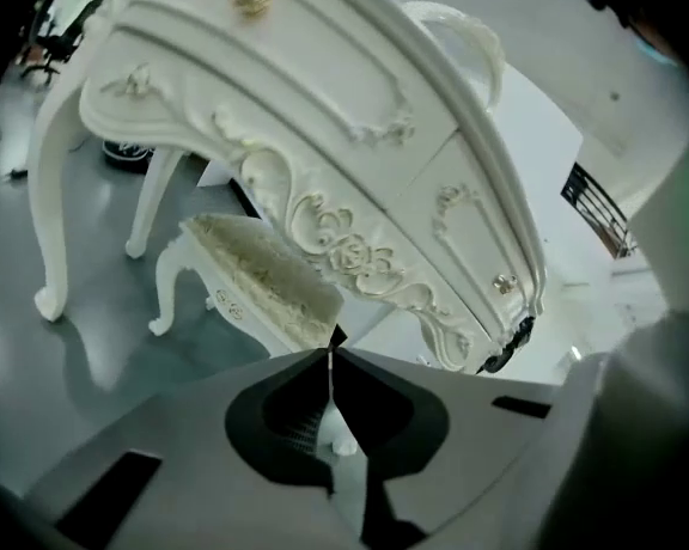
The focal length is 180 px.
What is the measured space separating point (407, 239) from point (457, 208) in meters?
0.07

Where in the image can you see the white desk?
(343,90)

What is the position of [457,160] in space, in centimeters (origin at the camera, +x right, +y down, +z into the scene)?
(11.5, -11.1, 14.6)

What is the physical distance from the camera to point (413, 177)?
148 millimetres

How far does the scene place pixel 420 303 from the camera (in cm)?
21.2

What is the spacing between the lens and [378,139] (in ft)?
0.40

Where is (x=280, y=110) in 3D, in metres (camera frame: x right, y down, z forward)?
(-0.044, -0.120, 0.097)

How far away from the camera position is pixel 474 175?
15.5 cm

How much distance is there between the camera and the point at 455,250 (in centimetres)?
19.3

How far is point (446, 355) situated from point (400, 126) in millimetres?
326

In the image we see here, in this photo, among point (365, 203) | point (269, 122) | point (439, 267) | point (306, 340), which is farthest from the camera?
point (306, 340)

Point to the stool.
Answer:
(263, 272)

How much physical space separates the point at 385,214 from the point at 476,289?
174 mm

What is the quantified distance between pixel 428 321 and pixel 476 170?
0.19 meters

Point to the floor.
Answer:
[0,361]

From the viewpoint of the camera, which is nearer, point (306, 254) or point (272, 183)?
point (272, 183)

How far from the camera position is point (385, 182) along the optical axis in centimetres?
14.5

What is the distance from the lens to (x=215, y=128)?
89mm

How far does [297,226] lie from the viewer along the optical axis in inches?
5.73

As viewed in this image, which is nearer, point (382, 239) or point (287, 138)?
point (287, 138)
